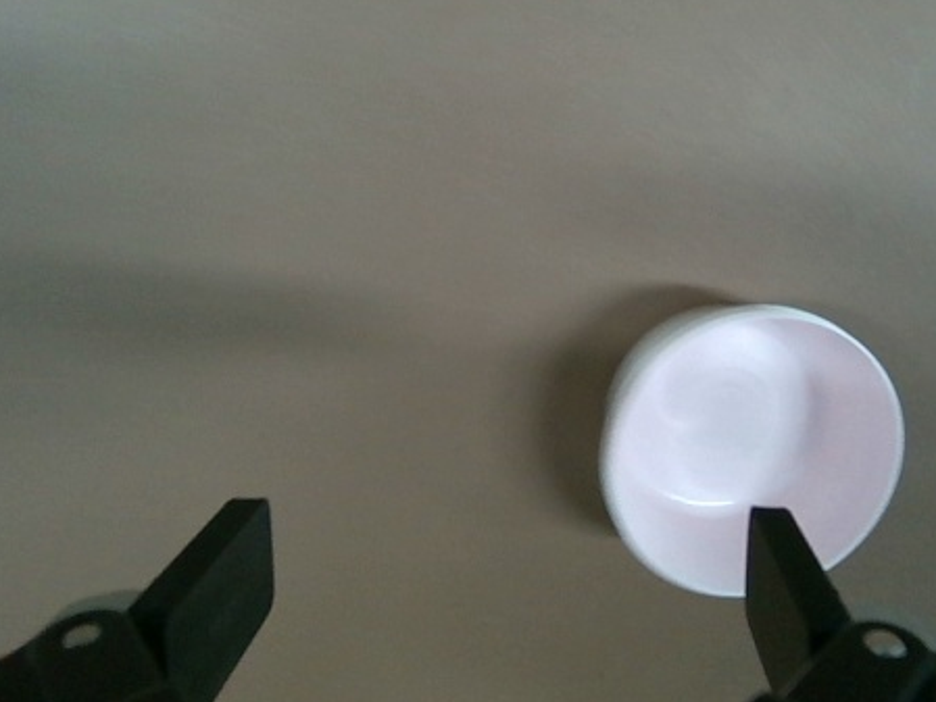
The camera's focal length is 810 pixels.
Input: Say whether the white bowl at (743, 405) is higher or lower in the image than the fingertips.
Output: higher
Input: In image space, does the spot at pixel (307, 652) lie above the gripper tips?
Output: no
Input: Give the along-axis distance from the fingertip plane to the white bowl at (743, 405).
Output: about 16.7cm
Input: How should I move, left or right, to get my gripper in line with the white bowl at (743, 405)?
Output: right
